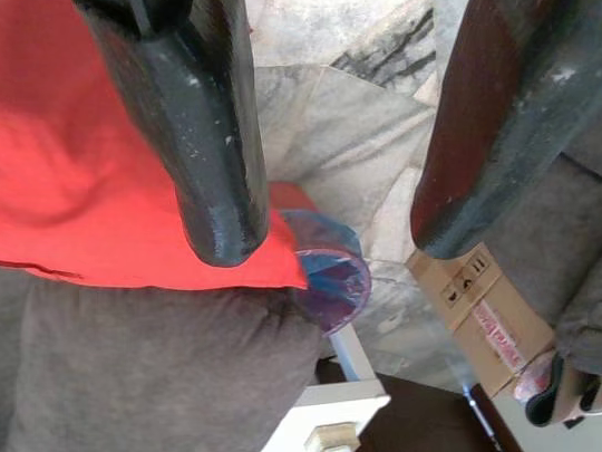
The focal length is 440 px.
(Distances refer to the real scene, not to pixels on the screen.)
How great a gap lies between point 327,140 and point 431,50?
0.850 ft

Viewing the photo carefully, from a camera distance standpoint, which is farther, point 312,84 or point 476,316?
point 476,316

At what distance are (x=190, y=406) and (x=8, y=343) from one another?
0.722 ft

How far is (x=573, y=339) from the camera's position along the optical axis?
24.85 inches

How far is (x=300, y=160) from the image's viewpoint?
3.029ft

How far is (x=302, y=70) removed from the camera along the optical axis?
801mm

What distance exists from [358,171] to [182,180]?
932 millimetres

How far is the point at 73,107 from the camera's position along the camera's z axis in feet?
1.030

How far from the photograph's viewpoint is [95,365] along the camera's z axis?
1.173 ft

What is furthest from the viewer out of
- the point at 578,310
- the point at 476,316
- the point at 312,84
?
the point at 476,316

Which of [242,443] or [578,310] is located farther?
[578,310]

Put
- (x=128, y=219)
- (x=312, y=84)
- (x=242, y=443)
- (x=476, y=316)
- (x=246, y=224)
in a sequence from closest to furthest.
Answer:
(x=246, y=224)
(x=128, y=219)
(x=242, y=443)
(x=312, y=84)
(x=476, y=316)

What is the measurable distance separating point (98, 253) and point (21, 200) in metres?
0.057

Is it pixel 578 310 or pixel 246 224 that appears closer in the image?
pixel 246 224

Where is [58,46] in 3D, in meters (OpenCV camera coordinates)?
(-0.192, -0.142, 0.352)

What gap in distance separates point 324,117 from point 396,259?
506 mm

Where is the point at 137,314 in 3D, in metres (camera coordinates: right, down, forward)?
(-0.131, 0.071, 0.350)

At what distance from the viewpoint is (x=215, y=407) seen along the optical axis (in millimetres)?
383

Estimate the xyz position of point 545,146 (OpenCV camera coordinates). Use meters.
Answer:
(0.035, -0.011, 0.062)

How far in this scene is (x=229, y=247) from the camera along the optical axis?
0.289 ft

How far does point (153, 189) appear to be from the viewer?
323 millimetres

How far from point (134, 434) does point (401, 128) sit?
0.768 metres

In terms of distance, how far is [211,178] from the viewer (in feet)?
0.217
